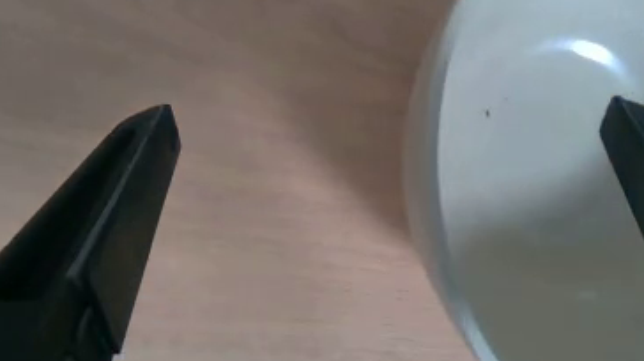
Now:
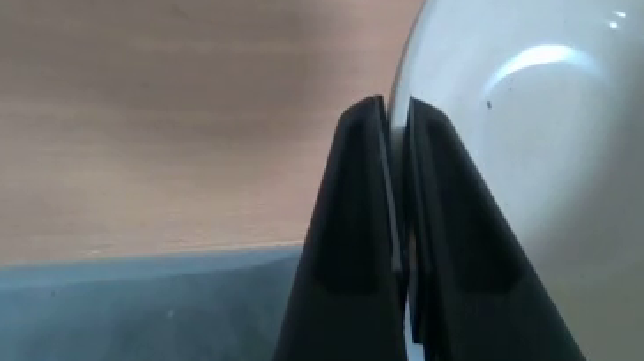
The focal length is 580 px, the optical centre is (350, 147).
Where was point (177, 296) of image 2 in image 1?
hidden
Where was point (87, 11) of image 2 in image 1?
[210, 12]
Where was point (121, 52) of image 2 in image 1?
[247, 80]
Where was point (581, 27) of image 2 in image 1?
moved
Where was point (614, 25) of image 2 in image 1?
moved
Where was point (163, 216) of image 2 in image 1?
[261, 329]
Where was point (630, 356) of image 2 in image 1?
out of view
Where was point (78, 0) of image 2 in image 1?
out of view
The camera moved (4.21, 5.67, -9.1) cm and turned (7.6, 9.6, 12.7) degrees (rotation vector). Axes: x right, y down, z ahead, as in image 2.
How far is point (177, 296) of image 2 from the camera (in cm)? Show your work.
Same point in image 1: hidden, so can't triangulate
Depth by eye ≈ 96.8 cm
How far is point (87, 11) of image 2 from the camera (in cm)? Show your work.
Same point in image 1: (210, 12)
Lens distortion: small
Corrected for the turn = (210, 12) rotated by (-7.6, -9.6, -12.7) degrees = (87, 131)
Disparity in y = 131 − 11 = 120 px
Pixels from centre = 131 − 147 = -16 px
Depth = (focal length × move down − pixels from centre × move ahead) ÷ disparity = (580 × 5.67 − (-16) × (-9.1)) ÷ 120 = (3288.6 − 145.6) ÷ 120 = 3143 ÷ 120 = 26.2 cm
